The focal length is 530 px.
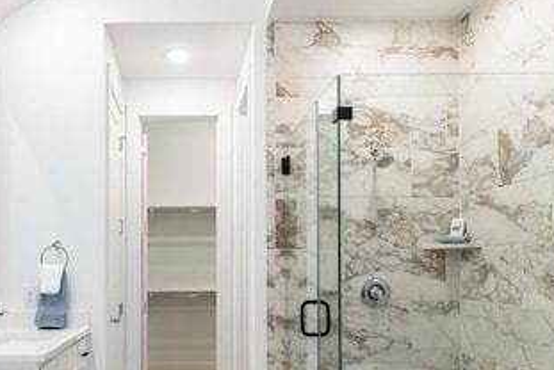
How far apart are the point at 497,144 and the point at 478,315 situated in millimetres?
776

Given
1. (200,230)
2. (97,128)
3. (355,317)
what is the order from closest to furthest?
(355,317) → (97,128) → (200,230)

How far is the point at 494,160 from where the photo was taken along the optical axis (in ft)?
8.76

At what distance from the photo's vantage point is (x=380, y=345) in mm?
2436

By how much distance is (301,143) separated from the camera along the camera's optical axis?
110 inches

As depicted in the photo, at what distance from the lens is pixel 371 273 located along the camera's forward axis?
250 centimetres

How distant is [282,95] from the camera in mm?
3039

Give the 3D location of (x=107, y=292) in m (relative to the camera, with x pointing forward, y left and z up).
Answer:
(2.81, 0.94, -0.60)

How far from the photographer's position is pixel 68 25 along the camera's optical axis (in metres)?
2.91

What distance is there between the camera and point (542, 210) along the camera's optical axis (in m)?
2.43

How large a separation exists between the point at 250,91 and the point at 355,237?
3.73 feet

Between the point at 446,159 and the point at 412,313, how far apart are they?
0.75m

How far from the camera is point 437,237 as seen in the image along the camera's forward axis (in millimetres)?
2672

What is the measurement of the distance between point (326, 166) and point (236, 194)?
1.32 meters

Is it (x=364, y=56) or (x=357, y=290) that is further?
(x=364, y=56)

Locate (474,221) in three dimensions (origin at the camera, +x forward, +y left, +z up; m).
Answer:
(2.70, -0.89, -0.19)

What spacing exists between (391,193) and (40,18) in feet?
6.79

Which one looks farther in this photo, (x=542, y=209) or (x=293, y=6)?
(x=293, y=6)

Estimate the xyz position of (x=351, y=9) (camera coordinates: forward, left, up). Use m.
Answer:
(3.00, -0.35, 0.88)

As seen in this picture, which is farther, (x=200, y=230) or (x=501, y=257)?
(x=200, y=230)

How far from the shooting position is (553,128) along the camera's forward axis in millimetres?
2416

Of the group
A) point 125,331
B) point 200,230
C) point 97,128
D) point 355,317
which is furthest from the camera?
point 200,230

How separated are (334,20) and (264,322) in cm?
167
